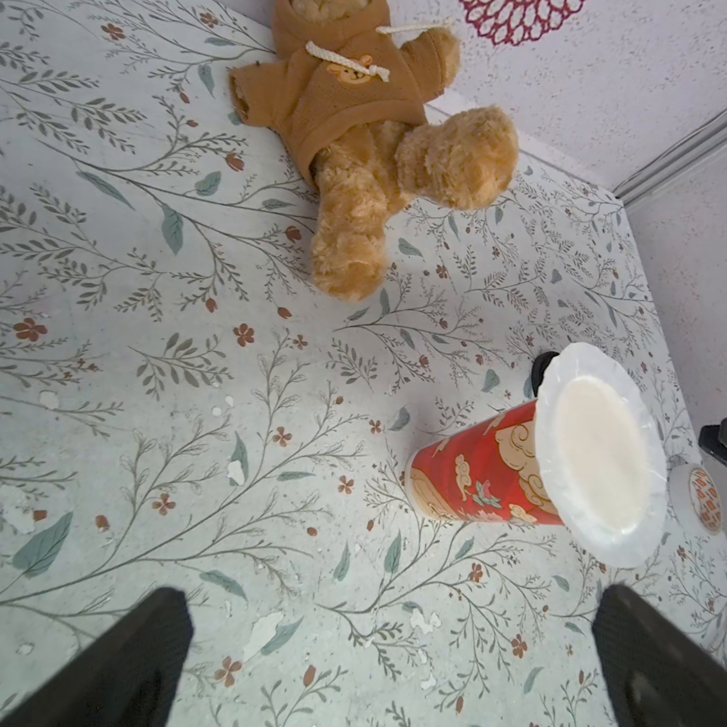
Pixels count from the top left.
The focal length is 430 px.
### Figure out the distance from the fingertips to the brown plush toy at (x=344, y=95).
About 369 mm from the brown plush toy at (x=344, y=95).

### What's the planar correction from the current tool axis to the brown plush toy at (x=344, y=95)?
To line the gripper up with the brown plush toy at (x=344, y=95) in its own frame, it should move 47 mm left and 113 mm up.

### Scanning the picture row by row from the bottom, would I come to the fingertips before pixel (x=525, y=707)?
No.

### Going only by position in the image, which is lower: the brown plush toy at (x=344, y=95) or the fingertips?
In the image, the fingertips appear lower than the brown plush toy at (x=344, y=95).

